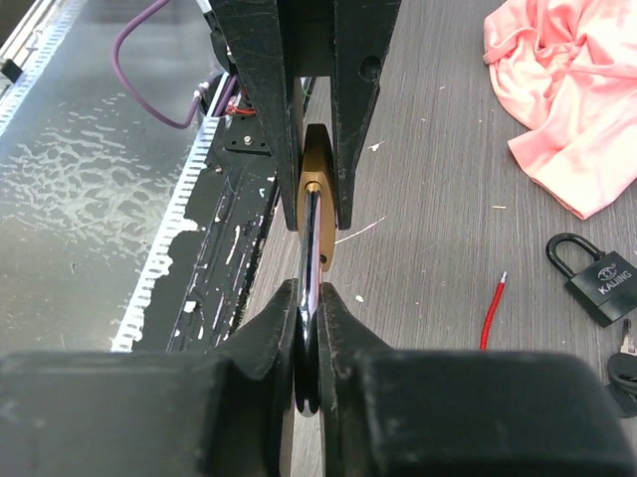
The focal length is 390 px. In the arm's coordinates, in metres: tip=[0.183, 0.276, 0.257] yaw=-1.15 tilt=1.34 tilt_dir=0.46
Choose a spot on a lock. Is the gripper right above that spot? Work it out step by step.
Lock: at (604, 287)
Spot straight below the gripper: (307, 289)
Gap right in the picture ≈ 0.231 m
Gap up in the picture ≈ 0.066 m
Picture right, in the arm's axes = (cos(yaw), sin(yaw)) = (cos(-1.15), sin(-1.15)) = (0.408, -0.913)
Picture up, in the arm's axes = (-sin(yaw), cos(yaw)) = (0.913, 0.408)
Move = gap right × picture right + gap up × picture up = 0.231 × (0.408, -0.913) + 0.066 × (0.913, 0.408) = (0.155, -0.184) m
Goal = tip + move = (0.183, 0.276) + (0.155, -0.184) = (0.338, 0.092) m
Distance to move = √(0.155² + (-0.184)²) = 0.241 m
Lined up (within 0.02 m)? 0.241 ≥ 0.02, so no
